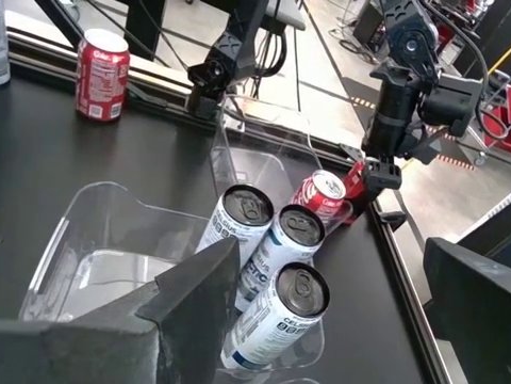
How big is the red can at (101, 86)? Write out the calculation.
True size ≈ 13.0 cm
Edges: (99, 119), (105, 30)
Apparent size = √((105 - 99)² + (119 - 30)²) = 89 px
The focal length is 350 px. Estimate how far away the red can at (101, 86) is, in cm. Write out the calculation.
Depth = focal length × true size / apparent size = 350 × 13.0 / 89 = 51.1 cm
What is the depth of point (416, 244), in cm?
225.4
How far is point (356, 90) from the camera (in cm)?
360.6
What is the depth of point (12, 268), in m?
0.353
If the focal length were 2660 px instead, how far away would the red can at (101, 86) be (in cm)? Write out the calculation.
Depth = focal length × true size / apparent size = 2660 × 13.0 / 89 = 388.5 cm
